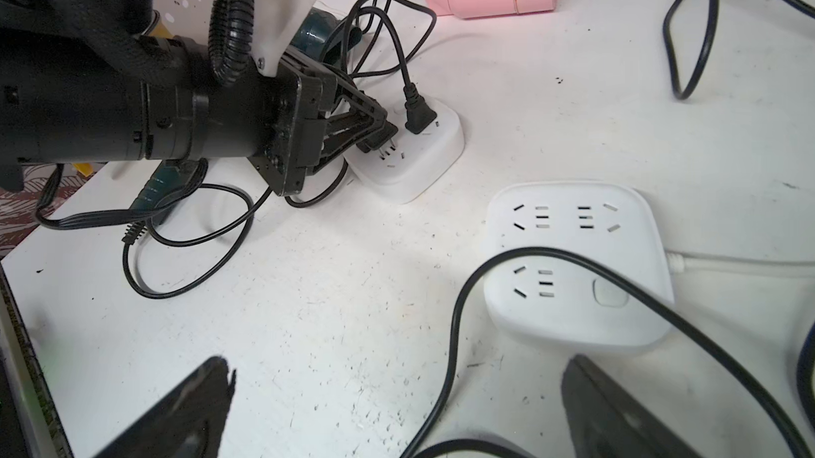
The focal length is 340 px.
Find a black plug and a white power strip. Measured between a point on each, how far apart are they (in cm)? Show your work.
Black plug: pixel (421, 114), depth ≈ 29.6 cm
White power strip: pixel (397, 170), depth ≈ 28.3 cm
Offset across the image ≈ 5.0 cm
Depth offset = 29.6 − 28.3 = 1.3 cm
Total distance = √(offset across the image² + depth offset²) = √(5.0² + 1.3²) = 5.2 cm
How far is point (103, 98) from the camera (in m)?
0.136
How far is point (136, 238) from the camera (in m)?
0.375
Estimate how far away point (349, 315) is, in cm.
25.5
